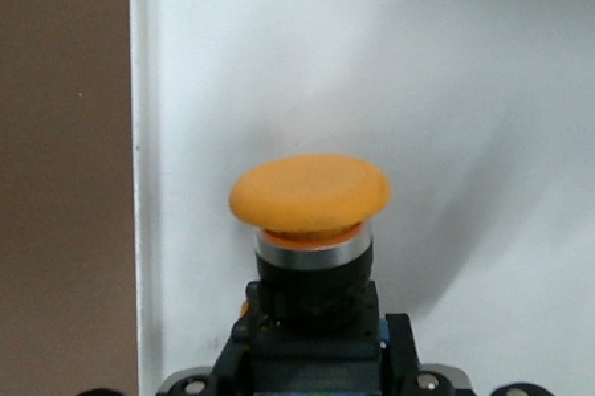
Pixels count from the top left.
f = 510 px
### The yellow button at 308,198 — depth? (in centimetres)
Roughly 11.5 cm.

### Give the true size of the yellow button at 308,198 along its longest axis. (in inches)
Probably 1.4 in.

